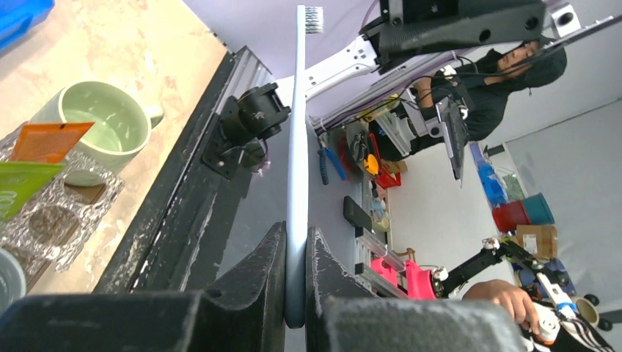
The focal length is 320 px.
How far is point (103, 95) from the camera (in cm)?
36.1
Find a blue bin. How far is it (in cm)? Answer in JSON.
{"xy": [534, 203], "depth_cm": 235.7}
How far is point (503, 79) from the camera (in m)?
1.380
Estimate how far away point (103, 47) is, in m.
0.492
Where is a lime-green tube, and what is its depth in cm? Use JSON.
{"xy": [24, 176], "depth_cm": 22.5}
